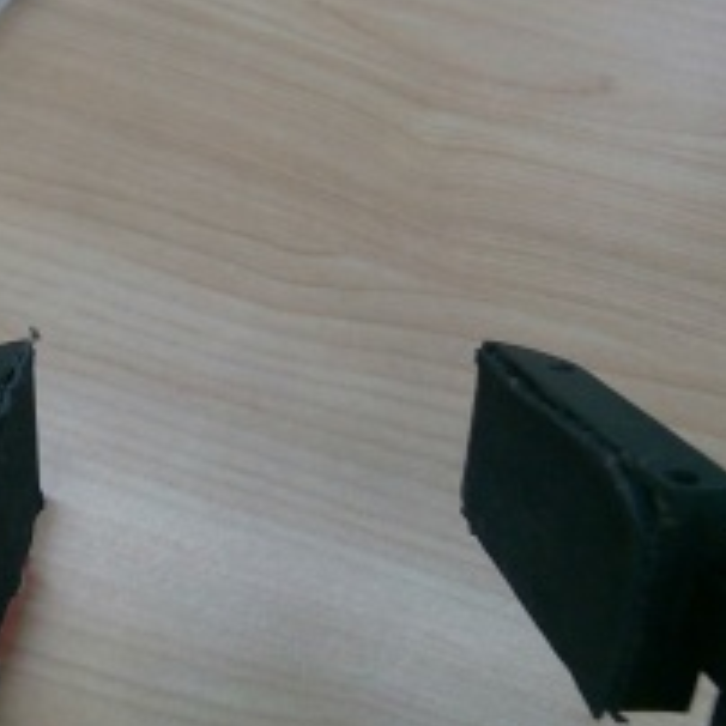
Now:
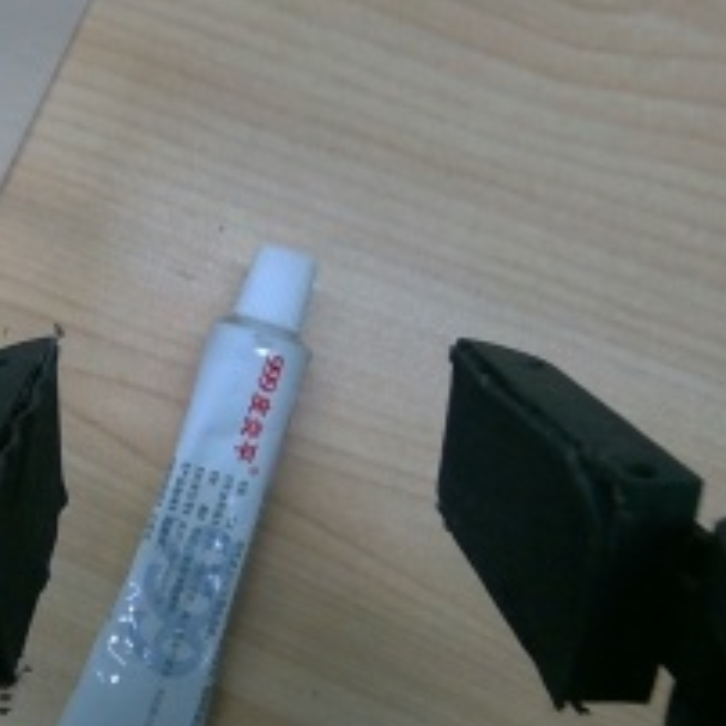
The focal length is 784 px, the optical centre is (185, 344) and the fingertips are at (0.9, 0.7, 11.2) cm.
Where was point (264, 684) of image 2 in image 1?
out of view
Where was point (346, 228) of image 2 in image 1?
[86, 441]
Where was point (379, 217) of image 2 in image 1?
[117, 430]
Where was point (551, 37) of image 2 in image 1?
[269, 276]
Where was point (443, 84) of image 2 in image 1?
[177, 315]
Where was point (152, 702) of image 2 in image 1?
out of view
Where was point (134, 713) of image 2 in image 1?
out of view
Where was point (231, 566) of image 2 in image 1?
out of view
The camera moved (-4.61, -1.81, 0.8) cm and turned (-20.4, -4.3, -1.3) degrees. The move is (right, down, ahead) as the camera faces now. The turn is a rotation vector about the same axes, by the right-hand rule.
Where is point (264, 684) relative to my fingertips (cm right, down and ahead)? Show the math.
Same point in image 1: out of view, so can't triangulate
Depth by eye ≈ 16.8 cm
Right of the camera = (x − centre x) × depth ÷ focal length = (264 − 185) × 16.8 ÷ 784 = 1.7 cm
Down from the camera = (y − centre y) × depth ÷ focal length = (684 − 344) × 16.8 ÷ 784 = 7.3 cm
Offset = (right, down, depth) − fingertips = (1.7, 7.3, 16.8) − (0.9, 0.7, 11.2) = (0.8, 6.6, 5.6) cm
Would closing now pinch that exact spot? no
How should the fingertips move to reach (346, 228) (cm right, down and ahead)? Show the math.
Same point in image 1: (86, 441)
Lens distortion: small
With the camera's turn undone = (86, 441) rotated by (20.4, 4.3, 1.3) degrees = (146, 157)
Disparity in x = 146 − 346 = -200 px
Pixels from centre = 146 − 185 = -39 px
Depth = (focal length × move right − pixels from centre × move ahead) ÷ disparity = (784 × (-4.61) − (-39) × 0.8) ÷ (-200) = (-3614.24 − (-31.2)) ÷ (-200) = -3583.04 ÷ (-200) = 17.9 cm
Right of the camera = (x − centre x) × depth ÷ focal length = (346 − 185) × 17.9 ÷ 784 = 3.7 cm
Down from the camera = (y − centre y) × depth ÷ focal length = (228 − 344) × 17.9 ÷ 784 = -2.6 cm
Offset = (right, down, depth) − fingertips = (3.7, -2.6, 17.9) − (0.9, 0.7, 11.2) = (2.8, -3.3, 6.7) cm
Would closing now pinch that exact spot? no
